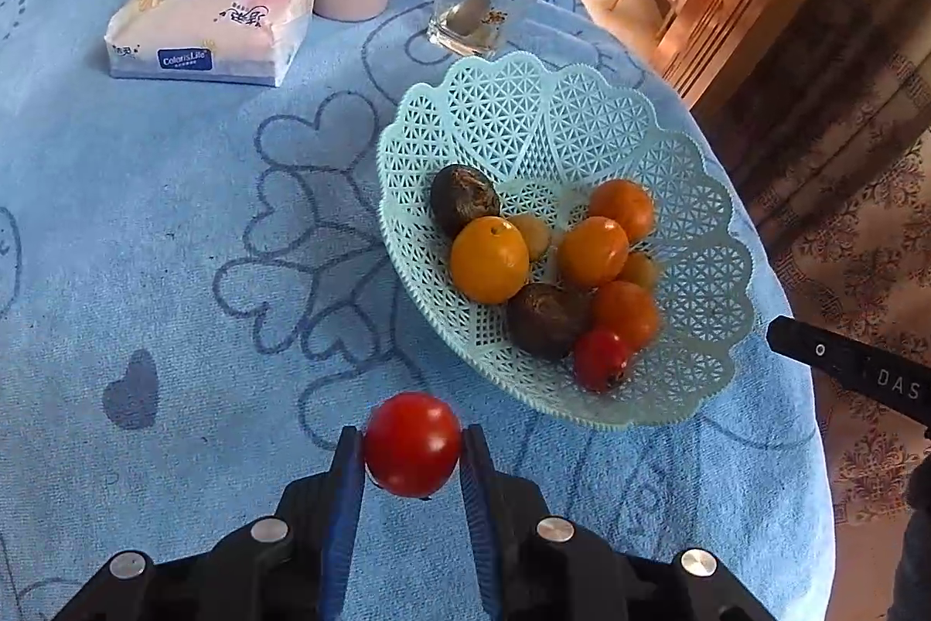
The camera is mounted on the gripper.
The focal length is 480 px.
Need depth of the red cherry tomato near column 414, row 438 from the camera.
112 millimeters
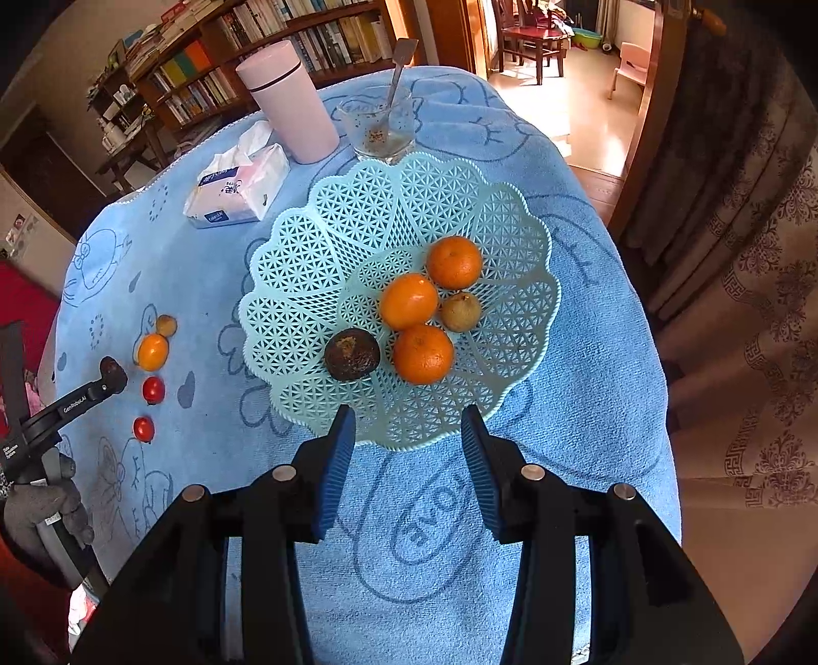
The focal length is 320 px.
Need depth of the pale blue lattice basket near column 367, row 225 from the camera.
255 millimeters
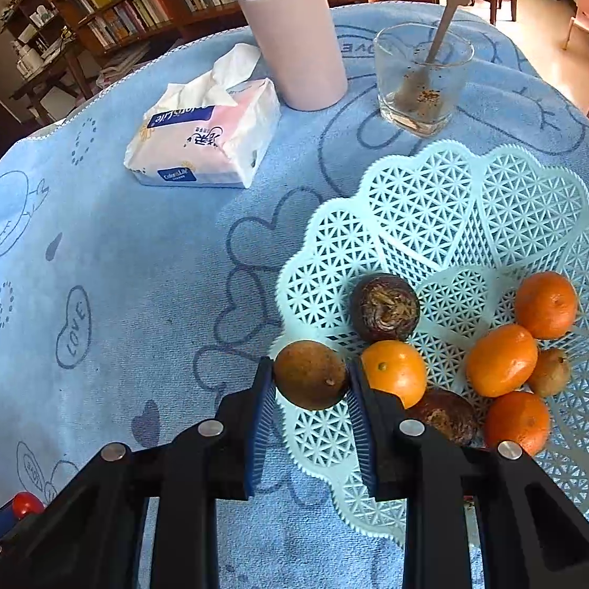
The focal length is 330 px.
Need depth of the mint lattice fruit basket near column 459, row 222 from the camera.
182 millimeters
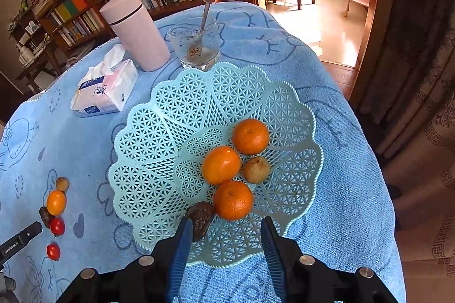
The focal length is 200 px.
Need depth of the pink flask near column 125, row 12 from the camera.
202 millimeters
